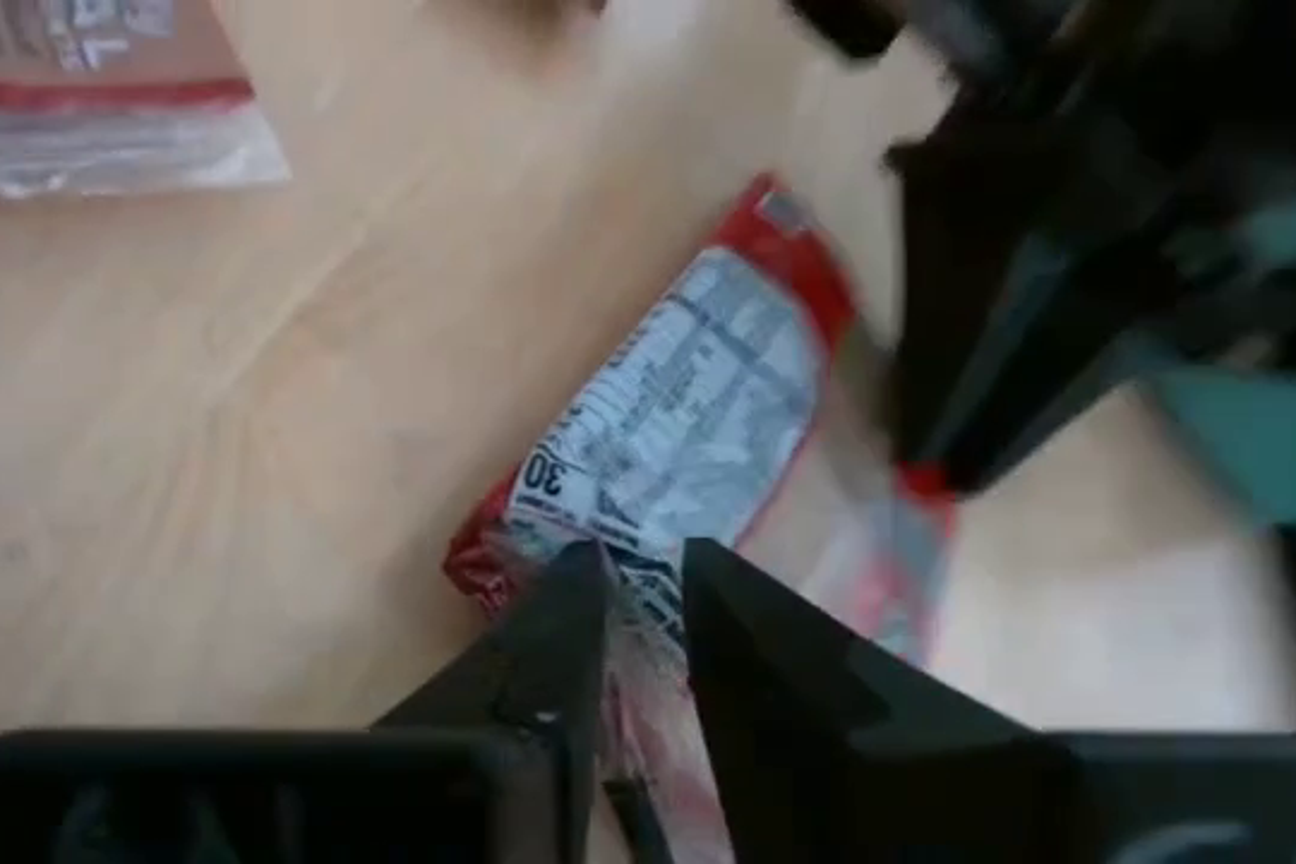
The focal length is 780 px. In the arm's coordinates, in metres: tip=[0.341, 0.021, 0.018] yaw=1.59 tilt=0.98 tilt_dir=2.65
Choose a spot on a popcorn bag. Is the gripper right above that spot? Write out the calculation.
Popcorn bag: pixel (10, 97)
Going straight down, the gripper lands at: (528, 606)
Offset right in the picture ≈ -0.087 m
Offset up in the picture ≈ 0.048 m
Picture right, in the arm's axes = (cos(yaw), sin(yaw)) = (cos(1.59), sin(1.59)) = (-0.019, 1.000)
Picture up, in the arm's axes = (-sin(yaw), cos(yaw)) = (-1.000, -0.019)
Move = offset right * picture right + offset up * picture up = -0.087 * (-0.019, 1.000) + 0.048 * (-1.000, -0.019) = (-0.046, -0.088) m
New position = tip + move = (0.341, 0.021) + (-0.046, -0.088) = (0.295, -0.067) m
Length of the move = sqrt((-0.046)^2 + (-0.088)^2) = 0.099 m
Lined up (within 0.02 m)? 0.099 >= 0.02, so no
